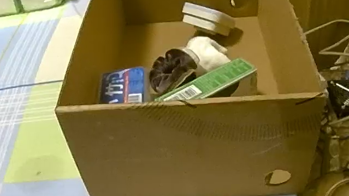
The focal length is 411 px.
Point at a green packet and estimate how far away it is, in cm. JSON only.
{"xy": [213, 81], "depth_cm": 43.5}
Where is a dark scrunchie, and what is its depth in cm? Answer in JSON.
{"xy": [169, 70], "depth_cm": 45.5}
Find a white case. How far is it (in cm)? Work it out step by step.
Pixel: (207, 16)
Edges: (182, 11), (235, 29)
Span in pixels = sqrt((235 - 182)**2 + (29 - 11)**2) = 56 px
Physical span ~ 8.0 cm
Depth = focal length * physical span / span in pixels = 411 * 8.0 / 56 = 58.7 cm
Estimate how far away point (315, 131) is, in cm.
33.1
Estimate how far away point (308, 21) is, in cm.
105.0
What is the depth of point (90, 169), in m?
0.361
